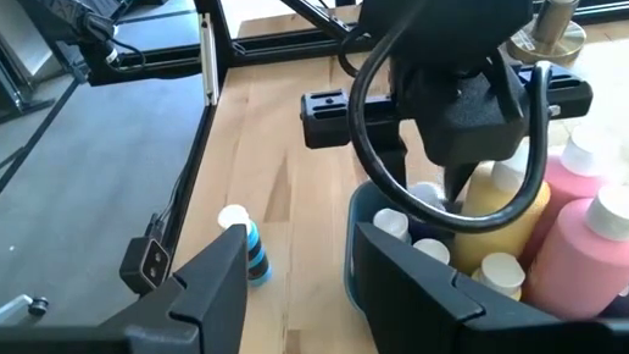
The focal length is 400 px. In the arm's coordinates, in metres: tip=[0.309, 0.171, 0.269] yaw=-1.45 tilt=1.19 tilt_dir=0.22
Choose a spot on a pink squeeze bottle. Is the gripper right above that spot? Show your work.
Pink squeeze bottle: at (591, 254)
Spot straight below the gripper: below the picture
Offset right in the picture ≈ 0.148 m
Offset up in the picture ≈ 0.070 m
Picture right, in the arm's axes = (cos(yaw), sin(yaw)) = (cos(-1.45), sin(-1.45)) = (0.121, -0.993)
Picture up, in the arm's axes = (-sin(yaw), cos(yaw)) = (0.993, 0.121)
Move = offset right × picture right + offset up × picture up = 0.148 × (0.121, -0.993) + 0.070 × (0.993, 0.121) = (0.087, -0.138) m
Goal = tip + move = (0.309, 0.171) + (0.087, -0.138) = (0.396, 0.033) m
Distance to move = √(0.087² + (-0.138)²) = 0.163 m
Lined up (within 0.02 m)? 0.163 ≥ 0.02, so no
